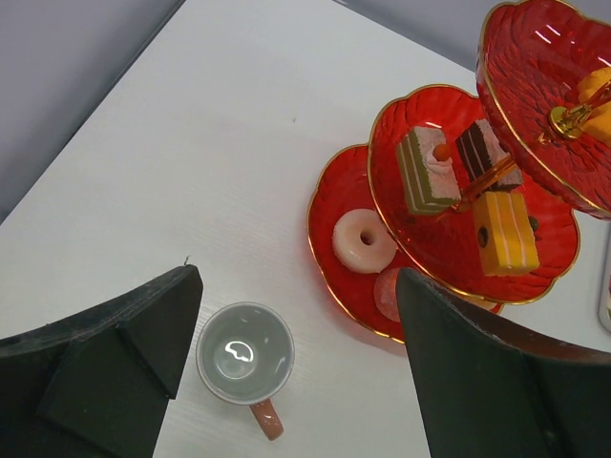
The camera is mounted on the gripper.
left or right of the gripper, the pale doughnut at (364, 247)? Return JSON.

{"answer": "right"}

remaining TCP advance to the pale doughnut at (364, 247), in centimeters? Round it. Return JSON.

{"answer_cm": 15}

